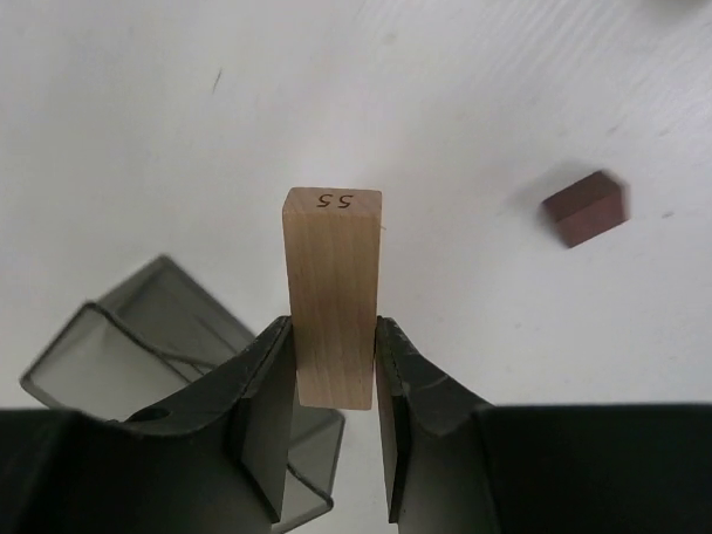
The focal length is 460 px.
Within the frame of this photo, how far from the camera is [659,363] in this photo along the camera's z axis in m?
0.242

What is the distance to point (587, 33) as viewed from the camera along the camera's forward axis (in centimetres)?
18.2

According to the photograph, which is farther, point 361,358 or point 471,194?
point 471,194

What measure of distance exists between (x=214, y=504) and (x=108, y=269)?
24.6cm

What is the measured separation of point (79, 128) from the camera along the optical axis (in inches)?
9.14

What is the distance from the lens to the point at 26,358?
31.4 cm

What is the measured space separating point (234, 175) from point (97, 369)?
14.3 cm

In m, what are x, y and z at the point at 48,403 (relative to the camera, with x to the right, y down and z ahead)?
(-0.161, 0.071, 0.234)

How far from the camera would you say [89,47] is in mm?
214

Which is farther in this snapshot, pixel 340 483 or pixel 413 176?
pixel 340 483

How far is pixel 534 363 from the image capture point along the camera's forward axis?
25.3 centimetres

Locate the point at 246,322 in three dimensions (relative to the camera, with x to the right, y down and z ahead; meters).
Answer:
(-0.065, 0.033, 0.271)

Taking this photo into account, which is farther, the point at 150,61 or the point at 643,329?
the point at 643,329

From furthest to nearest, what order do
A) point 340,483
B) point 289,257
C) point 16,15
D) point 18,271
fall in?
1. point 340,483
2. point 18,271
3. point 16,15
4. point 289,257

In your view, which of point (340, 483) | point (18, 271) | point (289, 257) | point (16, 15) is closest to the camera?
point (289, 257)

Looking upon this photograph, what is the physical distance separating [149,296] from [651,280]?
0.256m

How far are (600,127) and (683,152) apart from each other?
37mm

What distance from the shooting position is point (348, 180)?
0.734 feet

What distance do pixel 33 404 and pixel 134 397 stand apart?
0.129m

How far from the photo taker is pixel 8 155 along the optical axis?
245 millimetres

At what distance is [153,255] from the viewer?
0.260 meters

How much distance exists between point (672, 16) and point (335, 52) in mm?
132

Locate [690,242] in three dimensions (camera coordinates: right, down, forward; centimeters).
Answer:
(15.5, -1.1, 21.2)
